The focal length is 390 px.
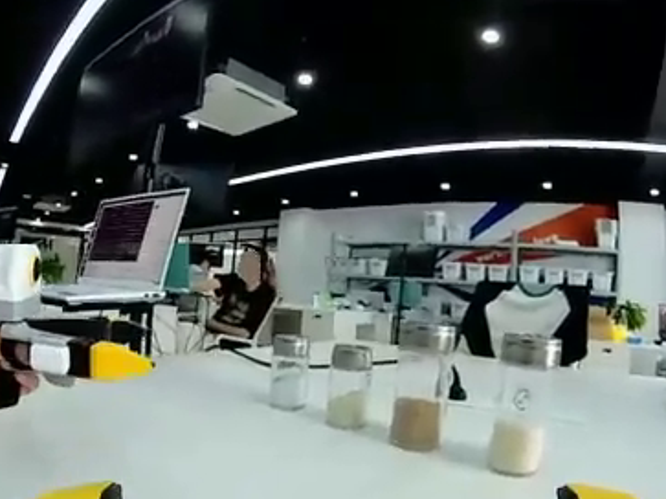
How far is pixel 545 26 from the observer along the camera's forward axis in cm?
220.3

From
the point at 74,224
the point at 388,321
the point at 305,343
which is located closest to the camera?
the point at 305,343

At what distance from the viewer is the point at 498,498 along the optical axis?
22.5cm

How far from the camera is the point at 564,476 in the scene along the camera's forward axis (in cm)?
25.2

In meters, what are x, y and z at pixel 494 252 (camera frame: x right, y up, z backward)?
(2.172, 0.019, -4.941)

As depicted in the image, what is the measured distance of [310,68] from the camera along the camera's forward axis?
10.848 ft

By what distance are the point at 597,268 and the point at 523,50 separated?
2.959 m

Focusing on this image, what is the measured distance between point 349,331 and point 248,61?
2.768m

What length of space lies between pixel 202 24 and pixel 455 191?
5.181m

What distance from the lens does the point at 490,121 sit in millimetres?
3803

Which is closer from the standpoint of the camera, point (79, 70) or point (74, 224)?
point (79, 70)

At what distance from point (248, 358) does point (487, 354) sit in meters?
0.795

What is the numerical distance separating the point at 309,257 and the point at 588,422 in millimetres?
5406

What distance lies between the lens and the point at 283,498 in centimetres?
22.3

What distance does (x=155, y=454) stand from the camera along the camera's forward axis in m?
0.264

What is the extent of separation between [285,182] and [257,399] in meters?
5.512

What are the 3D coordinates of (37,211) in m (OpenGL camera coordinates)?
(-4.525, 0.810, -4.721)

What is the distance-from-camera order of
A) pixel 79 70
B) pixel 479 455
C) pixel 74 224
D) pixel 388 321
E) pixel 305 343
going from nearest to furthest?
pixel 479 455 < pixel 305 343 < pixel 79 70 < pixel 388 321 < pixel 74 224

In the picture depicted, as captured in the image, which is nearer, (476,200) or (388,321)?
(388,321)

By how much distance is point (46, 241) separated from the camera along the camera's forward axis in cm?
468.3

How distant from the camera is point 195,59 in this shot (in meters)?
0.693

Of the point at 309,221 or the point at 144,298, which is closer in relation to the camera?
the point at 144,298

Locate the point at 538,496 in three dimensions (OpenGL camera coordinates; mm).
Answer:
(160, -182, -222)
